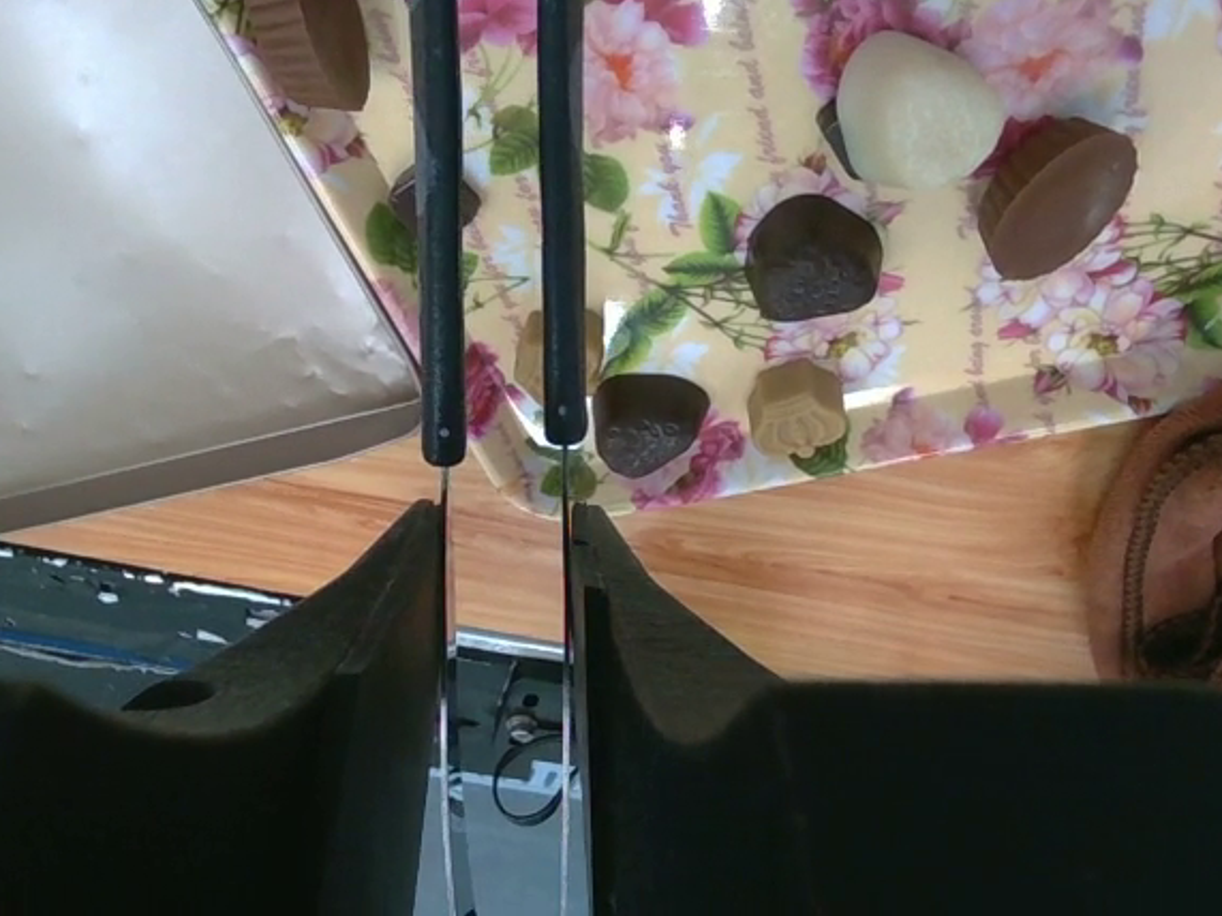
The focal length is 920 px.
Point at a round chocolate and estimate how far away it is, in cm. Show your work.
Location: (651, 405)
Edges: (650, 375), (650, 474)
Span in the image = 474 - 375 = 99 px
Actual span: about 2.9 cm
Distance = focal length * actual span / span in the image = 920 * 2.9 / 99 = 26.9 cm
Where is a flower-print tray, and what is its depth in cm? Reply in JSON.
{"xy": [1150, 9], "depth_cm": 18.7}
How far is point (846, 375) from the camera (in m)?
0.260
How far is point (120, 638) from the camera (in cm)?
39.1
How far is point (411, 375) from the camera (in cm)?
27.3
